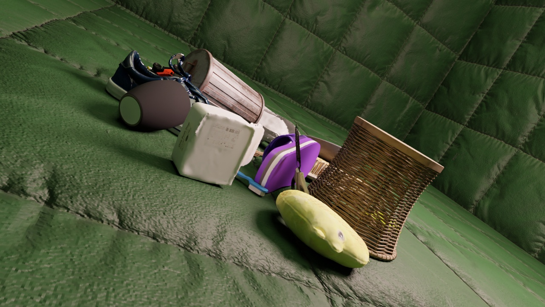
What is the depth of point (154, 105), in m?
0.625
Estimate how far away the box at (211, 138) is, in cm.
62.4
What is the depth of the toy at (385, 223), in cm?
90.6
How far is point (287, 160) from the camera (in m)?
0.759
